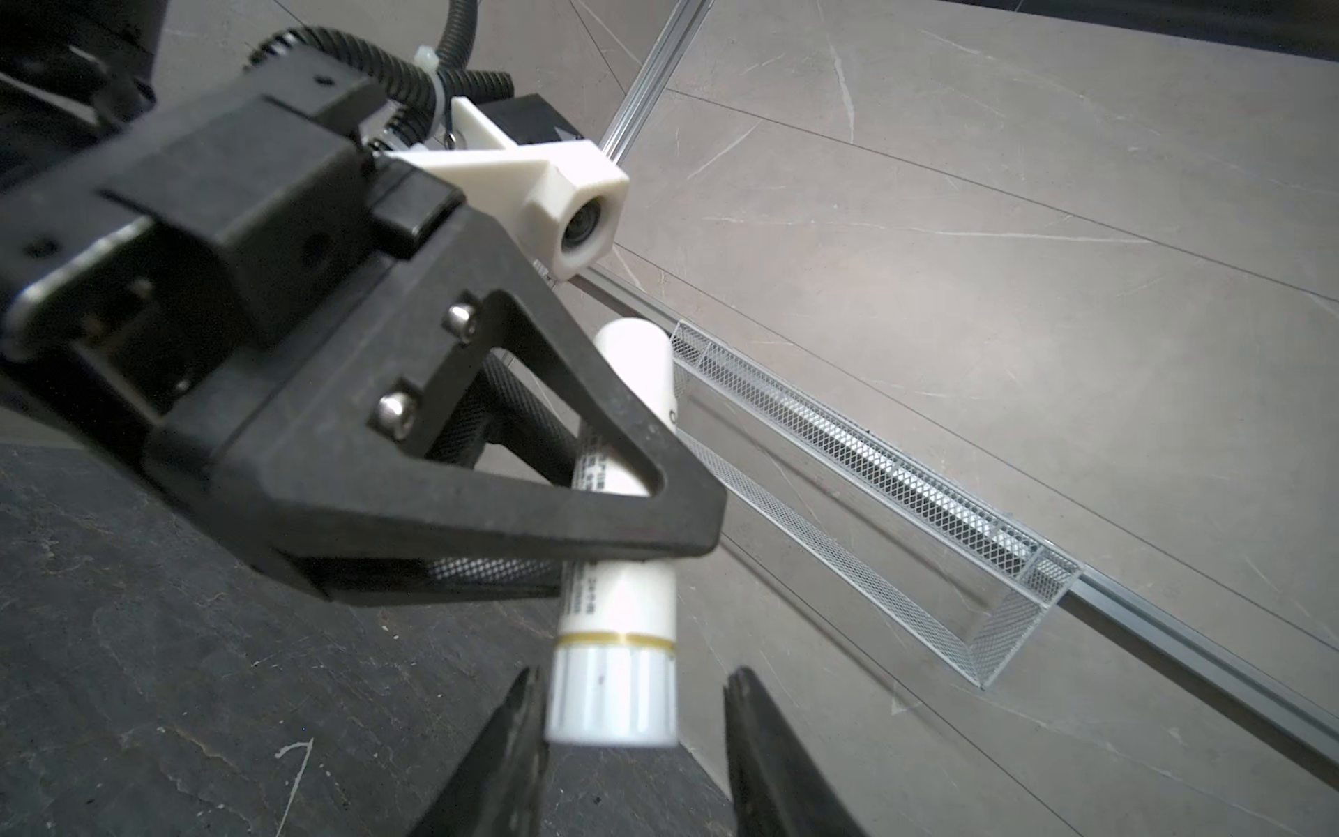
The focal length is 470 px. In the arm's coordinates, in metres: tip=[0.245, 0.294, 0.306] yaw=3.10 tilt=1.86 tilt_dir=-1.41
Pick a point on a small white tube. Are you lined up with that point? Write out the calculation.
Small white tube: pixel (614, 637)
Going straight down, the gripper lands at: (634, 687)
Offset right in the picture ≈ -0.011 m
Offset up in the picture ≈ -0.005 m (measured parallel to the ground, though from here the point appears above the landing spot)
Picture right, in the arm's axes = (cos(yaw), sin(yaw)) = (cos(3.10), sin(3.10)) = (-0.999, 0.042)
Picture up, in the arm's axes = (-sin(yaw), cos(yaw)) = (-0.042, -0.999)
Move = offset right × picture right + offset up × picture up = -0.011 × (-0.999, 0.042) + (-0.005) × (-0.042, -0.999) = (0.011, 0.005) m
Goal = tip + move = (0.245, 0.294) + (0.011, 0.005) = (0.256, 0.299) m
Distance to move = √(0.011² + 0.005²) = 0.012 m
Lined up (within 0.02 m)? 0.012 < 0.02, so yes
